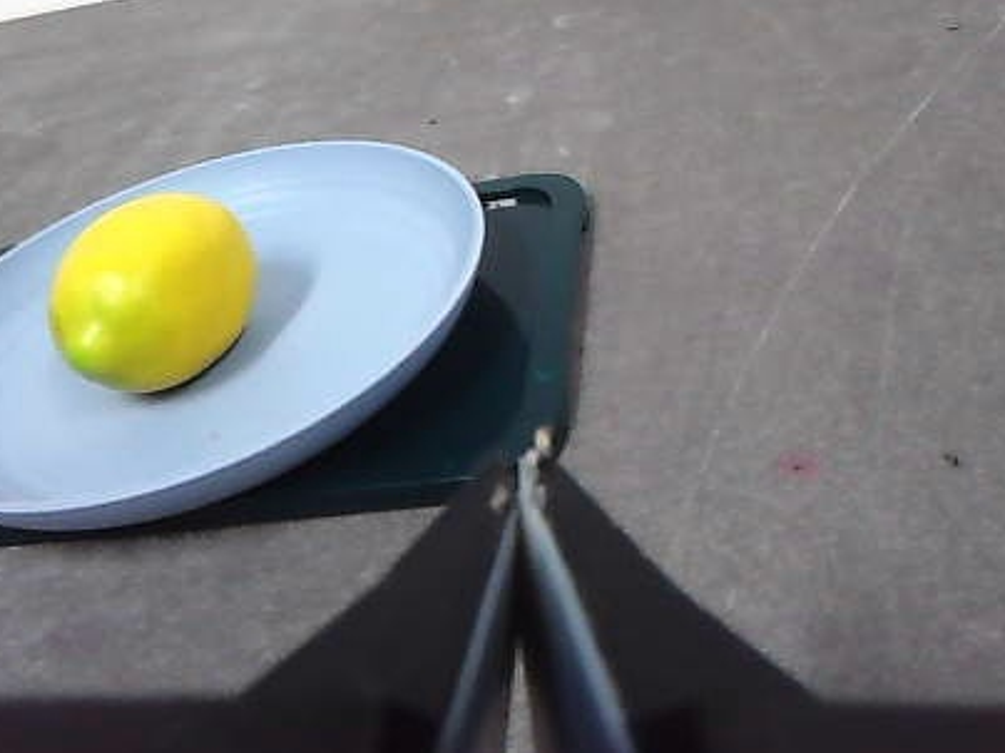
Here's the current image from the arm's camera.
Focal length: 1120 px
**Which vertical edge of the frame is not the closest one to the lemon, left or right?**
right

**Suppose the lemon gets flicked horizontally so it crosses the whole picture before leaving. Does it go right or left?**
right

